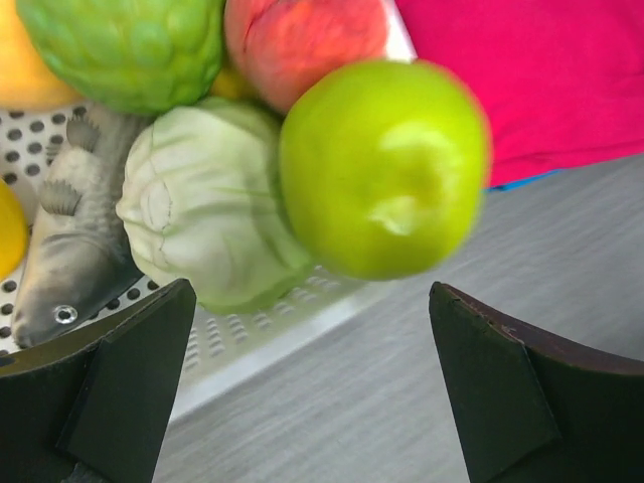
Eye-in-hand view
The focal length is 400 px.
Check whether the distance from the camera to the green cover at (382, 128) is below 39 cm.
green cover not visible

Point to the pale green cabbage.
(207, 216)

Find the green apple. Give the pixel, then the depth in cm.
(387, 166), 11.0 cm

Tell me how far into the scene the knobbly green fruit sits, measured from the camera. Answer in cm. Leave out the unit.
13.0

